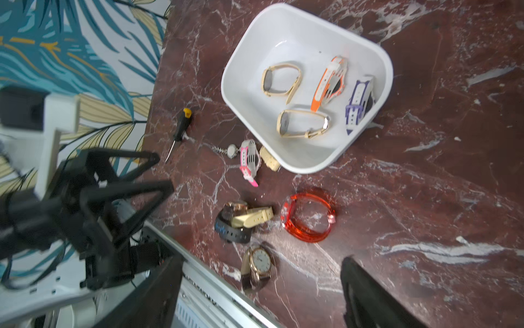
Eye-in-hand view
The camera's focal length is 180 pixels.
Operator: The gold watch at (256, 265) is the goal: which vertical direction on screen gets the yellow-black screwdriver at (182, 129) there?
Robot: Down.
Operator: Which way do you shift the gripper sideways to widen the gap between it and the yellow-black screwdriver at (182, 129)?
Robot: Right.
Operator: i'm wondering: would 25cm forward leave the fingertips short of the gold watch at (256, 265)?
Robot: No.
Operator: Compared with the gold watch at (256, 265), is the yellow-black screwdriver at (182, 129) closer to the camera or farther from it?
Robot: Farther.
